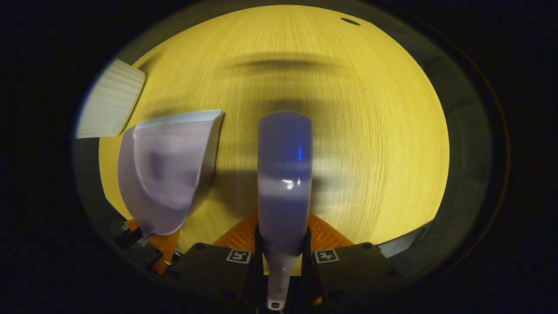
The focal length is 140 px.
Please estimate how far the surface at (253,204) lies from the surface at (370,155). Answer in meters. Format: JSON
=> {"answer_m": 0.124}
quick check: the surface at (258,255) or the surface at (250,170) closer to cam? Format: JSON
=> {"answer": "surface at (258,255)"}
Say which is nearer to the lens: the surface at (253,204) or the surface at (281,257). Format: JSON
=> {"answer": "surface at (281,257)"}
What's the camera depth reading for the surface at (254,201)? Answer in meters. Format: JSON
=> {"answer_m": 0.134}
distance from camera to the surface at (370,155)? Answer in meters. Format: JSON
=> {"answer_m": 0.112}
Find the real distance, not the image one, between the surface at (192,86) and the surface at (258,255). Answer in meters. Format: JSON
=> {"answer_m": 0.194}
